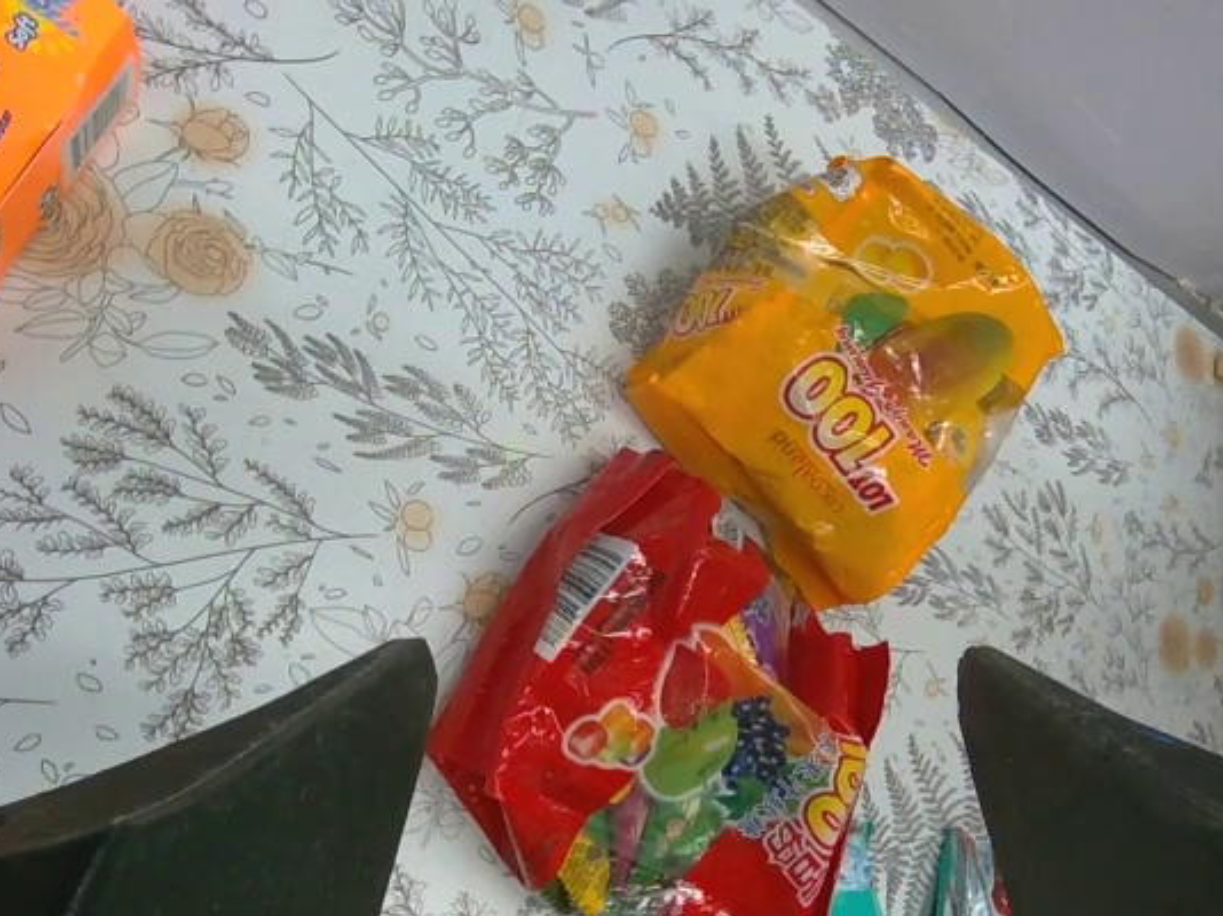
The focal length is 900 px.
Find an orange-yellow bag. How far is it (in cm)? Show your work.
Location: (866, 390)
Edge pixels: (743, 505), (972, 216)
Span in pixels = √((972 - 743)² + (505 - 216)²) = 369 px
True span ≈ 15.3 cm
Depth = focal length · true span / span in pixels = 900 · 15.3 / 369 = 37.3 cm
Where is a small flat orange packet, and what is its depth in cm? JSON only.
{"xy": [42, 106], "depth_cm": 22.4}
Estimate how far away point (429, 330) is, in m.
0.317
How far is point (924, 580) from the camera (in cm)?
44.9
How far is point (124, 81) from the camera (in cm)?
25.1
